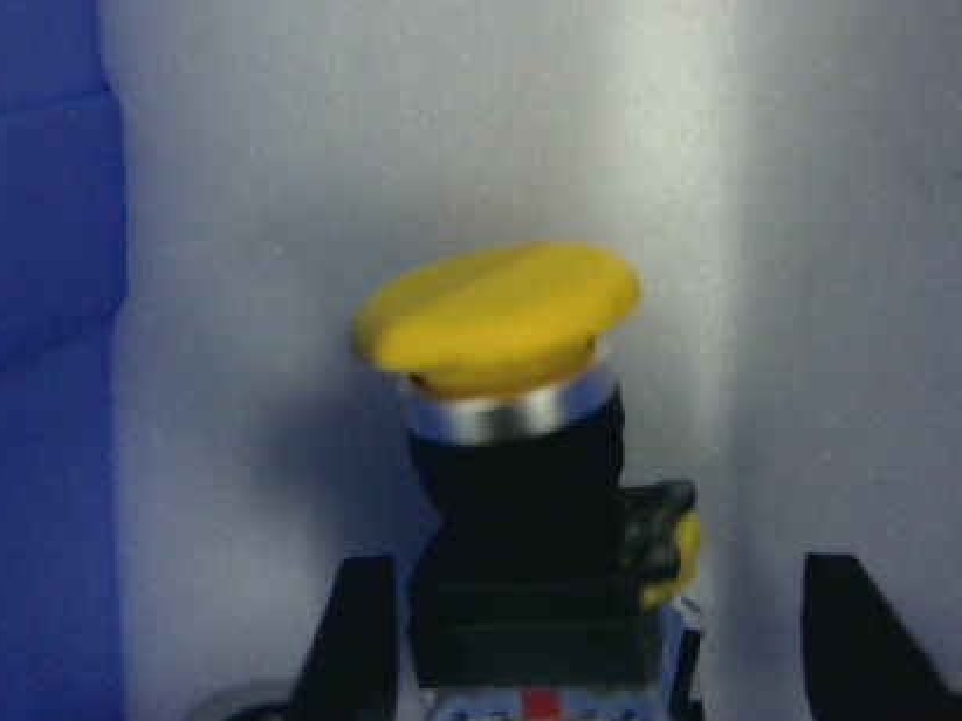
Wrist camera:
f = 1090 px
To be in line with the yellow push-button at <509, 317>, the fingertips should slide 13 mm left.
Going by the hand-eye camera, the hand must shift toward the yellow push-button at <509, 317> up.
